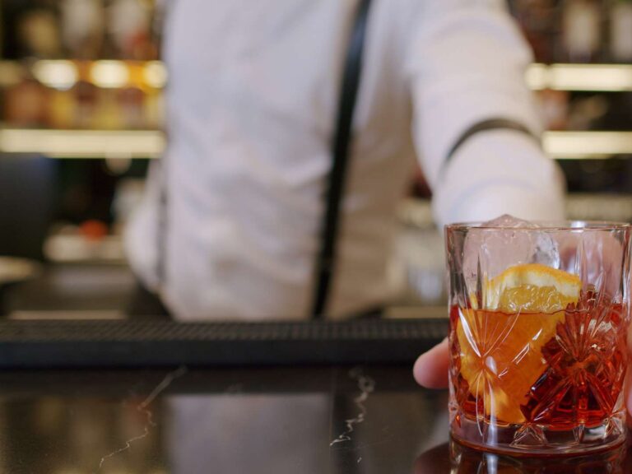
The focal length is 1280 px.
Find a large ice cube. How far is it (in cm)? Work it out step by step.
Position in the image: (504, 248)
Opposite edges: (462, 262), (552, 235)
Size in pixels = sqrt((552 - 462)^2 + (262 - 235)^2) = 94 px
Real size: about 4.2 cm
Depth = focal length * real size / size in pixels = 1280 * 4.2 / 94 = 57.2 cm
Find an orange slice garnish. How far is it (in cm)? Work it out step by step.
Position in the image: (513, 336)
Opposite edges: (478, 413), (541, 265)
Size in pixels = sqrt((541 - 478)^2 + (413 - 265)^2) = 161 px
Real size: about 7.2 cm
Depth = focal length * real size / size in pixels = 1280 * 7.2 / 161 = 57.2 cm
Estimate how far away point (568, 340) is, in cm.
57.2
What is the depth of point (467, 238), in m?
0.585
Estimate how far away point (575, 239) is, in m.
0.571
